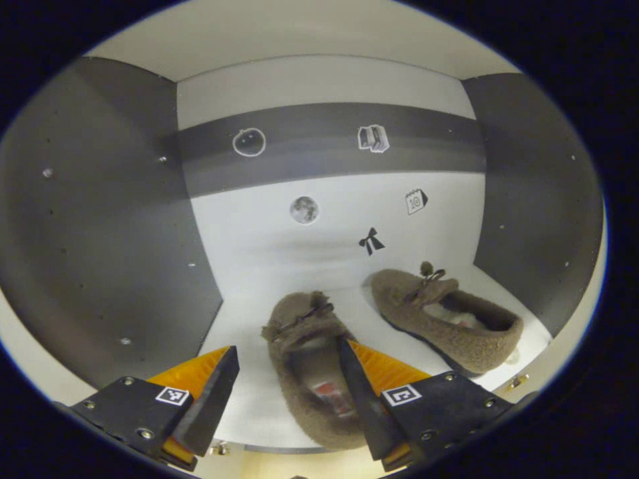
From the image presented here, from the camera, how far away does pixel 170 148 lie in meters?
0.197

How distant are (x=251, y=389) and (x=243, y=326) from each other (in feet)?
0.386

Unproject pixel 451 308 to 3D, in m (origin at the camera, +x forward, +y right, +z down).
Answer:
(0.190, 0.149, 0.083)

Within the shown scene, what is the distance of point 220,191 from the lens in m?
0.260

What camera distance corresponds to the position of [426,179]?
0.273 meters

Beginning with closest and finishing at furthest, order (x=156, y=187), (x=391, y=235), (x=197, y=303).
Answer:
(x=156, y=187)
(x=197, y=303)
(x=391, y=235)

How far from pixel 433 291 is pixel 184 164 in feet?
1.182

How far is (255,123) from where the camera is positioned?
22.6 centimetres

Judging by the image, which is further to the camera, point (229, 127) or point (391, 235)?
point (391, 235)

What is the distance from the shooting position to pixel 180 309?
194 mm

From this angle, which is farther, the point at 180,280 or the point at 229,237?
the point at 229,237

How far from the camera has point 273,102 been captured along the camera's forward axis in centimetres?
21.6

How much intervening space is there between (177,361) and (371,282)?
0.951 ft

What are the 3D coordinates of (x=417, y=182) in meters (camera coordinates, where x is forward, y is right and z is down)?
(0.274, 0.144, -0.091)

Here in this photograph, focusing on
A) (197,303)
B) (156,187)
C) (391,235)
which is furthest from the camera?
(391,235)

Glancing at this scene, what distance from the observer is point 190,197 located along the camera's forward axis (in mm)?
254

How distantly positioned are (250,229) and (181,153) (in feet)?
0.534

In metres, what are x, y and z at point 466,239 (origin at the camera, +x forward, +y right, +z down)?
(0.317, 0.267, -0.002)

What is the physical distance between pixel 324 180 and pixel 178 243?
0.674 feet

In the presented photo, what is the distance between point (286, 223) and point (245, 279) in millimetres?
127

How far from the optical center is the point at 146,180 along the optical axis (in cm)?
15.6

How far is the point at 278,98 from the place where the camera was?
214 mm
